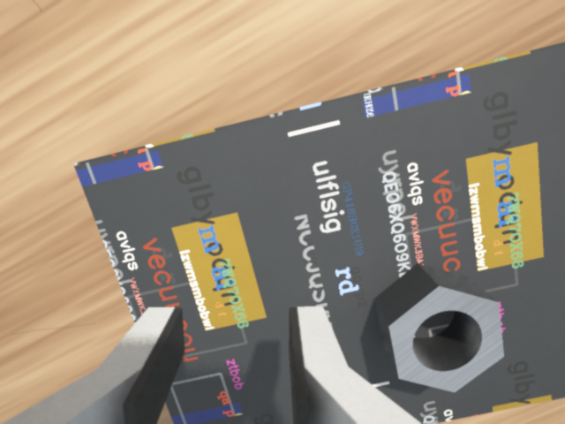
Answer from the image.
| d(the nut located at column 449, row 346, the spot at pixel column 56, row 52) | 19.7 cm |
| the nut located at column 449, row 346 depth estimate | 14.2 cm |
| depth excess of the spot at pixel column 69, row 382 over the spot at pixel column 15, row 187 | 2.6 cm |
